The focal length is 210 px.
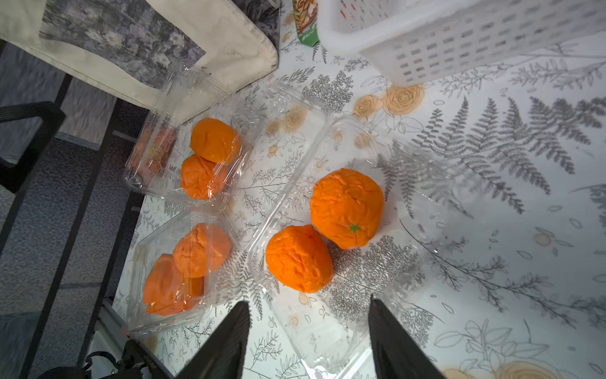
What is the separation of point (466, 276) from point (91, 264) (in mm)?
736

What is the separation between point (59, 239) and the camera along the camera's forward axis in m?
0.47

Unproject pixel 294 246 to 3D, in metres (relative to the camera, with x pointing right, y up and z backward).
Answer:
(-0.009, -0.044, -0.178)

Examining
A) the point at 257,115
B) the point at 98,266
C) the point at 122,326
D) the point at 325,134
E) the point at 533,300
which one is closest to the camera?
the point at 533,300

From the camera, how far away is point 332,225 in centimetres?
16.9

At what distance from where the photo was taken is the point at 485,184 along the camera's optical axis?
16.9 cm

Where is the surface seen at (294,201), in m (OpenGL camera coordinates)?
(-0.014, -0.012, -0.274)

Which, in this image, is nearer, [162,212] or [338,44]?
[338,44]

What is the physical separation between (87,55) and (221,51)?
0.23 metres

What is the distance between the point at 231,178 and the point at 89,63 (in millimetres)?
321

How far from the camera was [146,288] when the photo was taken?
0.30 m

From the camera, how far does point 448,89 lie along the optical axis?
0.20 metres

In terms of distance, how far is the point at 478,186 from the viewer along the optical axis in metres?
0.17

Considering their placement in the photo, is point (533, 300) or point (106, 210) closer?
point (533, 300)

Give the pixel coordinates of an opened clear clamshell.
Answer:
(314, 327)

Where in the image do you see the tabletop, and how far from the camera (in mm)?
[492,262], 156 mm

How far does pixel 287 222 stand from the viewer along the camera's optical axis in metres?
0.27

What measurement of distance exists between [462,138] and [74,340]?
0.82m

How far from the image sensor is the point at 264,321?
0.25 meters
